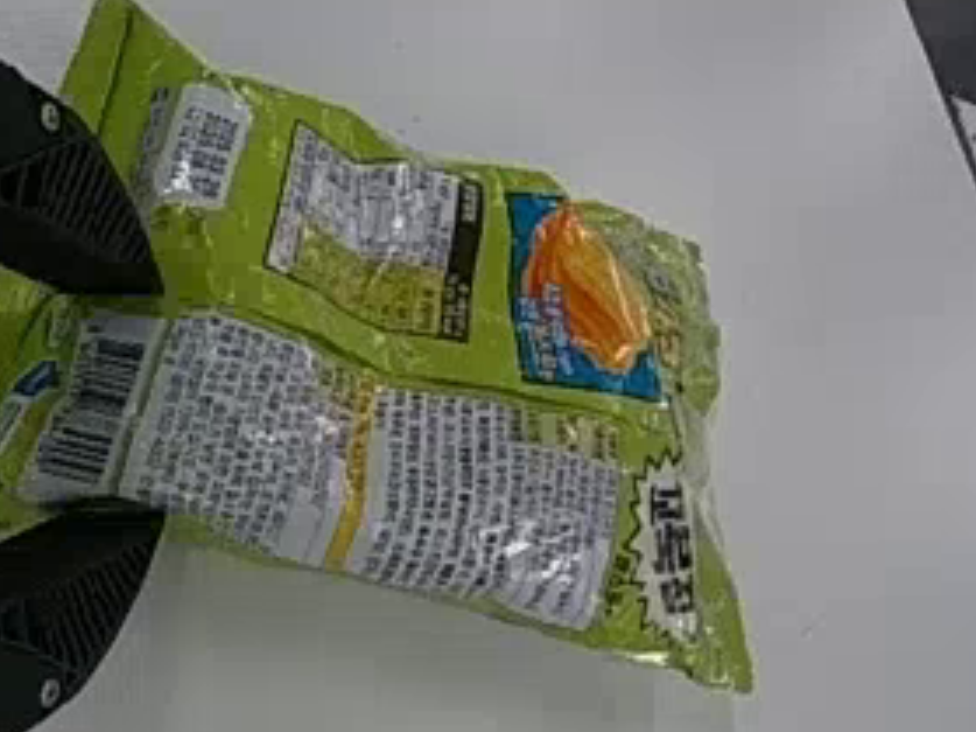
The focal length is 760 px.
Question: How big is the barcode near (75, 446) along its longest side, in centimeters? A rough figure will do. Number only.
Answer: 3

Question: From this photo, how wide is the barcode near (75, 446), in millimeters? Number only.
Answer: 15

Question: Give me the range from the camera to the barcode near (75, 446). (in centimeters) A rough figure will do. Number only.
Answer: 17

